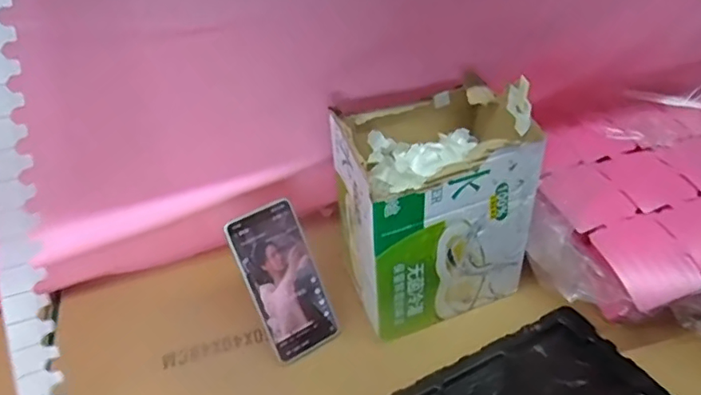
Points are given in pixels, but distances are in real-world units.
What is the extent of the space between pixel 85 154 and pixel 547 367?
56.2cm

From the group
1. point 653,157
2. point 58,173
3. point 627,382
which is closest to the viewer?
point 627,382

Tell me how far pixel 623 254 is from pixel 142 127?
555mm

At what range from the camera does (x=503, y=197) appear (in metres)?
0.56

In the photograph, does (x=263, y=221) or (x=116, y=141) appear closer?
(x=263, y=221)

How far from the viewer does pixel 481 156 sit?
520 mm

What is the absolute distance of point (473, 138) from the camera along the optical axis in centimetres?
67.3

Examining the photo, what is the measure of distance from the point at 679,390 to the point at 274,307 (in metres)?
0.45

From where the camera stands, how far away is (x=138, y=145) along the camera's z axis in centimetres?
67.2

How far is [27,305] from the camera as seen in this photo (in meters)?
0.39

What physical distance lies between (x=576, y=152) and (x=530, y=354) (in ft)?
0.93

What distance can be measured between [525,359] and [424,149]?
0.25 meters

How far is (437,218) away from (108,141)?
0.39m

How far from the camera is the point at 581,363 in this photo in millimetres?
591

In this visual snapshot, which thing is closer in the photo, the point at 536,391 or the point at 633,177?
the point at 536,391

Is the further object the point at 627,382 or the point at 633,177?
the point at 633,177

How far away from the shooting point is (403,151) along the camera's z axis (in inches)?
25.70

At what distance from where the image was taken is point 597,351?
594 millimetres

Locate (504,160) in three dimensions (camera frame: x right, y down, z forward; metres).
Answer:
(0.147, -0.035, 0.534)

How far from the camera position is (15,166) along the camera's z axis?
360mm

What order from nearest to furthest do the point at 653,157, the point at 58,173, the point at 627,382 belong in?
the point at 627,382, the point at 58,173, the point at 653,157

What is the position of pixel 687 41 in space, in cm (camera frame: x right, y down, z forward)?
(70.6, -32.6, 117.9)

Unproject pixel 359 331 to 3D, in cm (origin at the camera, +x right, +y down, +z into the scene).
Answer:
(1.1, 16.4, 68.7)
